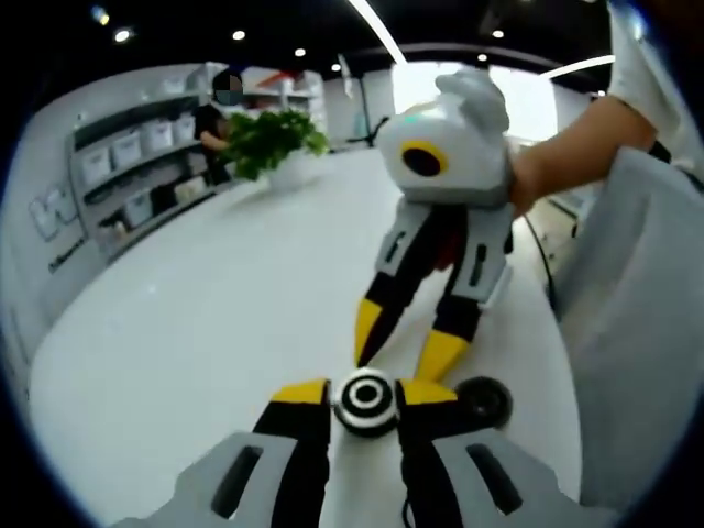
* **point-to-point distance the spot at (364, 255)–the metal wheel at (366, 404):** 0.202 meters
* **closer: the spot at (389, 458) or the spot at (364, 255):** the spot at (389, 458)
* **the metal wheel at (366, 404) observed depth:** 0.120 meters
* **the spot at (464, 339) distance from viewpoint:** 0.117 meters
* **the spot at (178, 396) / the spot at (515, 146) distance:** 5.283 meters
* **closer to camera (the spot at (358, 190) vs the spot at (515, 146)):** the spot at (358, 190)
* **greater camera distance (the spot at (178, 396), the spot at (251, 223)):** the spot at (251, 223)
